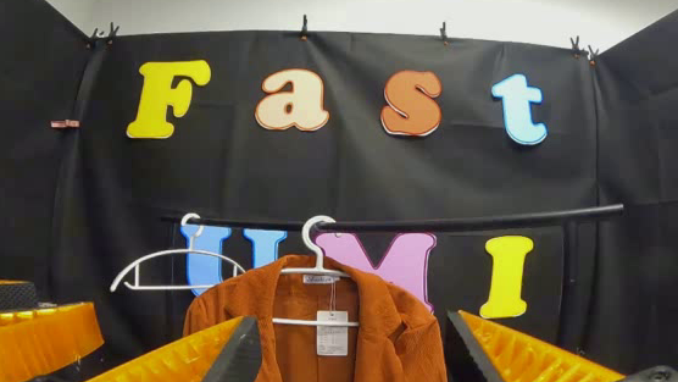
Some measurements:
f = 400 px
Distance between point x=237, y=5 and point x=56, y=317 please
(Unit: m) About 1.851 m.
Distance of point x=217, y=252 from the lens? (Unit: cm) 111.3 cm or so.
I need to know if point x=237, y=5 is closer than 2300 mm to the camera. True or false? true
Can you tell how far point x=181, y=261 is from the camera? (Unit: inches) I'd say 43.2 in.
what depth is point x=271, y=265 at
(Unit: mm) The depth is 576 mm.
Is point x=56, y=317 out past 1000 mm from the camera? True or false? false
